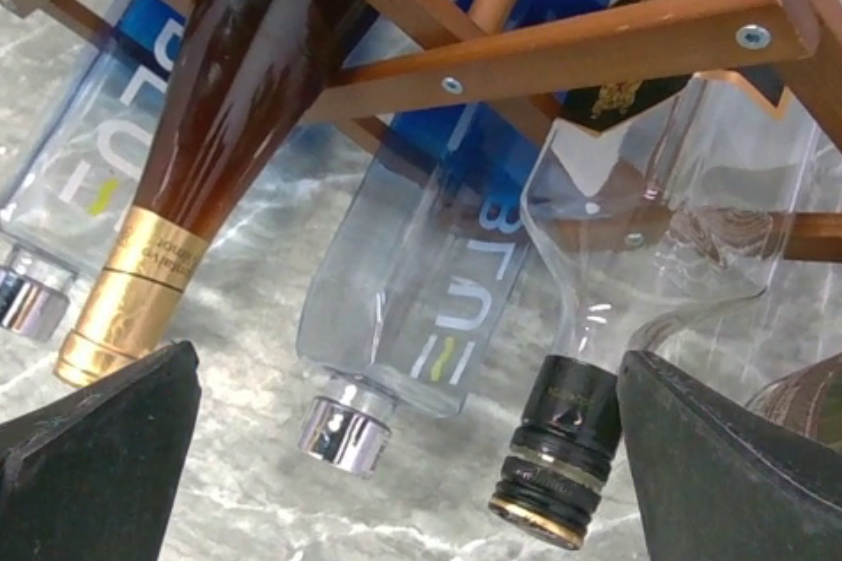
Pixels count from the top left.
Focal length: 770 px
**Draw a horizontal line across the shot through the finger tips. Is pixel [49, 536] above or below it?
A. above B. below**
B

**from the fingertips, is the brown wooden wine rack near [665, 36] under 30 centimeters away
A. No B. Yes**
B

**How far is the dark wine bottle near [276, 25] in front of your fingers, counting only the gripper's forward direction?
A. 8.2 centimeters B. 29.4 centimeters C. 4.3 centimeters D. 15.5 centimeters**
D

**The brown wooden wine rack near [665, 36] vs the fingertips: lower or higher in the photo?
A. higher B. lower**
A

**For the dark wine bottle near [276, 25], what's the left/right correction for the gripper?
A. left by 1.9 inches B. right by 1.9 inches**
A

